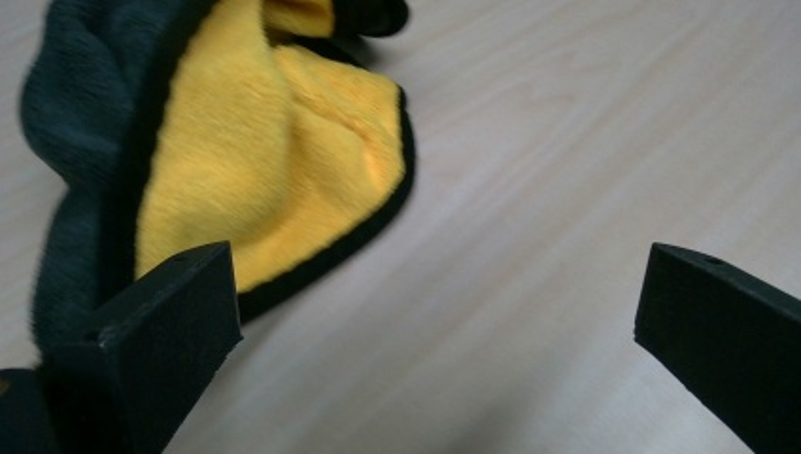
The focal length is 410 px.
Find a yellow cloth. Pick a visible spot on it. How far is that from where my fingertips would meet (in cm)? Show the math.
Where the fingertips would meet: pixel (435, 254), depth ≈ 11.4 cm
Yellow cloth: pixel (278, 169), depth ≈ 14.9 cm
Ahead = object depth − fingertip depth = 14.9 − 11.4 = 3.5 cm
Right of the fingertips ≈ -5.4 cm
Down from the fingertips ≈ -2.8 cm
Total distance = √(ahead² + right² + down²) = √(3.5² + (-5.4)² + (-2.8)²) = 7.0 cm
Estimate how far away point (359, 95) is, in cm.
18.9
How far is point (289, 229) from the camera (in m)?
0.17
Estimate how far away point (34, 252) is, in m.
0.17
